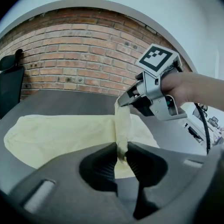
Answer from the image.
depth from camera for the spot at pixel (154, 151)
58 millimeters.
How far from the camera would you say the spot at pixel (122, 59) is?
422 millimeters.
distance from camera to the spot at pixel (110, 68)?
456 millimeters.
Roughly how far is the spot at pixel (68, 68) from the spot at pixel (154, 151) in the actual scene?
625 millimeters.
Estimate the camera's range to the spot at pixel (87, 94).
494 millimeters.
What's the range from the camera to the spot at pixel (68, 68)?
406 millimeters.
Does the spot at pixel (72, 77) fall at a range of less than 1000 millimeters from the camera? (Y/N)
Y.
